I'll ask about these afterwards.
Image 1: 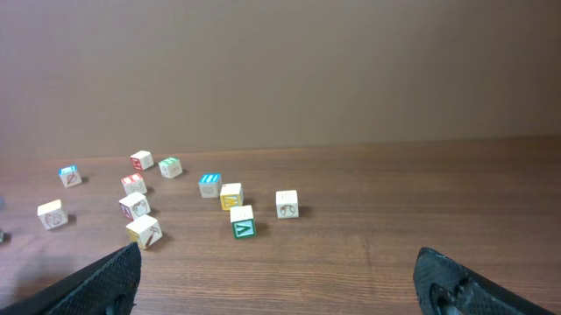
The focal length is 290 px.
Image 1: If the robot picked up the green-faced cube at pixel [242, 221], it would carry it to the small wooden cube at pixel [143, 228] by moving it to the left in the frame.
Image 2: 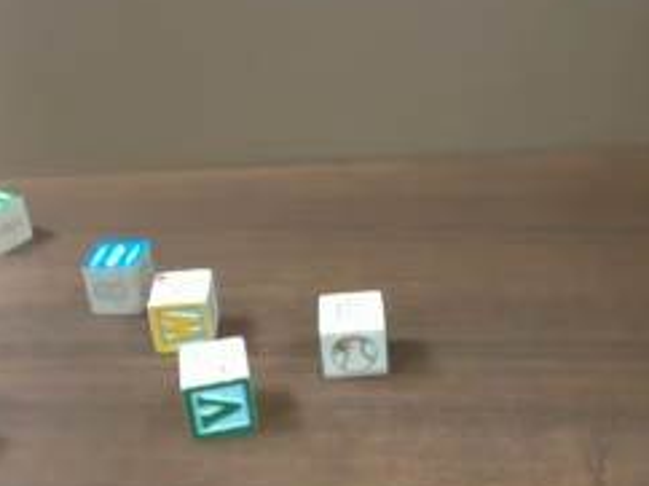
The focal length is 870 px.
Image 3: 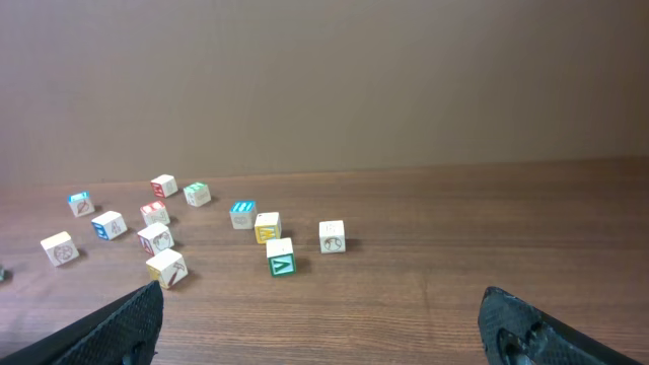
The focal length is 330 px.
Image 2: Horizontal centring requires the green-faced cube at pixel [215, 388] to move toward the right.
